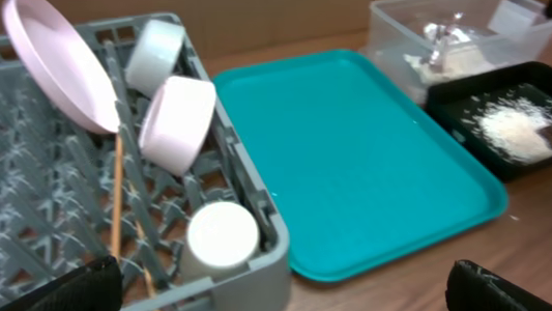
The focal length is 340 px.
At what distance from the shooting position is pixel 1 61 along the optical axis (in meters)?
0.52

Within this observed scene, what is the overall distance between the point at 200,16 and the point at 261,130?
266 millimetres

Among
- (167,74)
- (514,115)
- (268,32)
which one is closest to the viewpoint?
(167,74)

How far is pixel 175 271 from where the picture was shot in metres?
0.35

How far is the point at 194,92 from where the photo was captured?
1.187 feet

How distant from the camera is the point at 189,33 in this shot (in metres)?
0.63

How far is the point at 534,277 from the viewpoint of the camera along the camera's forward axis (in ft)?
1.16

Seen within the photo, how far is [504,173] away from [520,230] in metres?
0.08

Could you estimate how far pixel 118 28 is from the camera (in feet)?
1.84

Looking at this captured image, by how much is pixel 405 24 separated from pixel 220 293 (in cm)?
63.8

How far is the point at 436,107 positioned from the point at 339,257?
302 mm

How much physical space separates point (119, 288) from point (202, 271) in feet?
0.57

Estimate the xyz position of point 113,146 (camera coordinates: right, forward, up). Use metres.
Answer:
(-0.217, 0.454, 0.012)

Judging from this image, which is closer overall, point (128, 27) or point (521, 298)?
point (521, 298)

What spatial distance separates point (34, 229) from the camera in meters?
0.36

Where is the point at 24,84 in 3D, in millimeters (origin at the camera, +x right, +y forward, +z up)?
(-388, 524, 109)

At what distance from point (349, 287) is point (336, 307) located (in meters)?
0.03

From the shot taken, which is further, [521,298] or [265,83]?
[265,83]

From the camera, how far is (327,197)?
425mm

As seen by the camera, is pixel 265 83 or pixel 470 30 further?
pixel 470 30

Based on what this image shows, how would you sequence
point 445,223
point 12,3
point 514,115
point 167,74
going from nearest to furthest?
point 12,3
point 445,223
point 167,74
point 514,115

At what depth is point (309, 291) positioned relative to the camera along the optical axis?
34.6 cm

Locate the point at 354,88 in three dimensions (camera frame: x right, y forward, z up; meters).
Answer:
(0.139, 0.590, 0.118)
